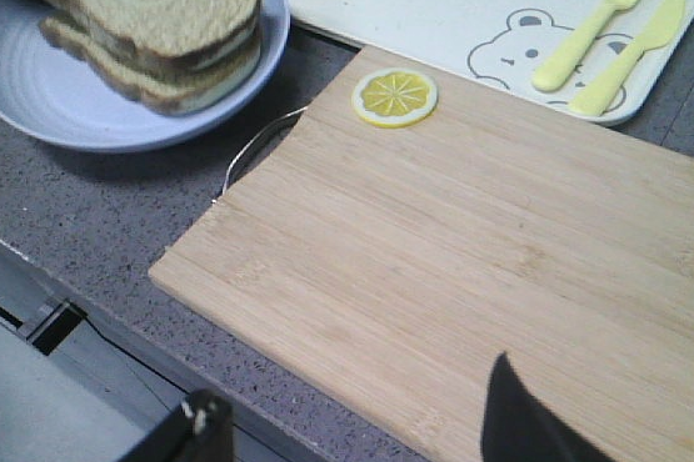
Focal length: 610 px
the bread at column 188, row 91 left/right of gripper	left
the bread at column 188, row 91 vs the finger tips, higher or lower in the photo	higher
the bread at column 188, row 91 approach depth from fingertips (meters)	0.349
